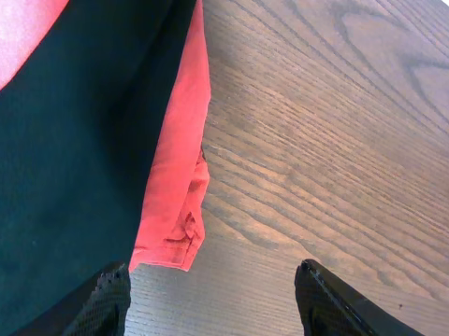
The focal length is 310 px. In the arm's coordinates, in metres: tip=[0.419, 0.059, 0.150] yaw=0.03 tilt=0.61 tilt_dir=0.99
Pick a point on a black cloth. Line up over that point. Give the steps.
Black cloth: pixel (29, 189)
Going straight down, the gripper lands at: (141, 218)
Gap right in the image ~ -0.072 m
Gap up in the image ~ 0.022 m
Image right, in the arm's axes = (cos(yaw), sin(yaw)) = (cos(0.03), sin(0.03)) = (1.000, 0.030)
Image up, in the arm's axes = (-sin(yaw), cos(yaw)) = (-0.030, 1.000)
Move = gap right * image right + gap up * image up = -0.072 * (1.000, 0.030) + 0.022 * (-0.030, 1.000) = (-0.073, 0.020) m
Goal = tip + move = (0.419, 0.059) + (-0.073, 0.020) = (0.346, 0.079) m
Length of the move = sqrt((-0.073)**2 + 0.020**2) = 0.076 m
Lined up already (within 0.02 m)? 0.076 >= 0.02, so no
